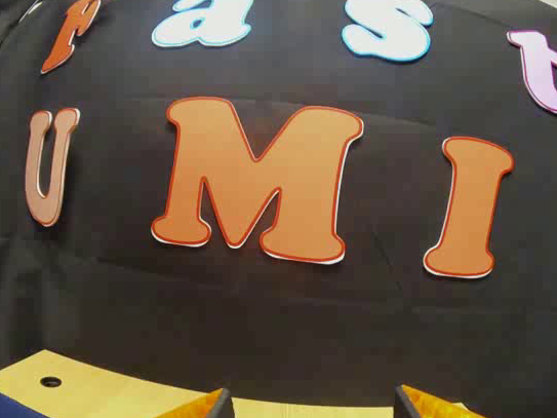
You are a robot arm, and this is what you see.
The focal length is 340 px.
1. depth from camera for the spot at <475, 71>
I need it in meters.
Around 0.587 meters.
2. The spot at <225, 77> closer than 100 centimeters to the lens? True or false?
True.
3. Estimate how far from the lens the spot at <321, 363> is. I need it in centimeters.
Around 60.0 centimeters.
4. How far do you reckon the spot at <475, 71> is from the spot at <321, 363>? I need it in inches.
Around 31.7 inches.
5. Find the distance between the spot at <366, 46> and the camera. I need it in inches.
Around 23.6 inches.
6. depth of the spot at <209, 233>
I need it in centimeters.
Around 59.4 centimeters.
